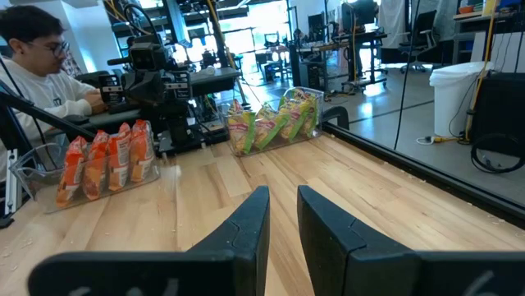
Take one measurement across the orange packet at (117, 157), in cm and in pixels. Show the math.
Physical span ≈ 15.2 cm
Edge pixels: (116, 190), (120, 125)
Span in the image = √((120 - 116)² + (190 - 125)²) = 65 px
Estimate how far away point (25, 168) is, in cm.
50.3
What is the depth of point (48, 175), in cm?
50.9
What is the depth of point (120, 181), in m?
0.56
